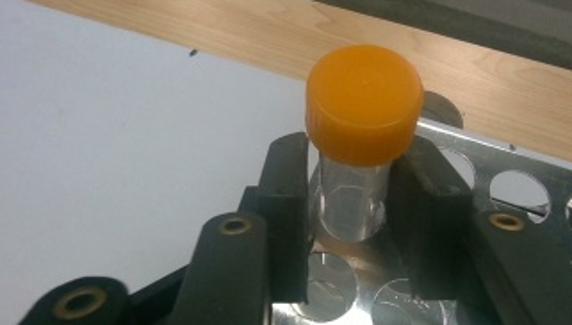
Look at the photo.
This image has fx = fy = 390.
1. Determine whether the spot at pixel [45, 225] is positioned at a distance of less than 30 cm from the camera.
Yes
2. Determine whether the spot at pixel [539, 245] is positioned at a distance of less than 3 cm from the camera.
No
3. Determine whether the spot at pixel [209, 118] is positioned at a distance of less than 40 cm from the camera.
Yes
4. Determine whether the spot at pixel [551, 118] is positioned at a distance of less than 60 cm from the camera.
Yes
5. Determine whether the spot at pixel [469, 143] is positioned at a distance of less than 30 cm from the camera.
Yes
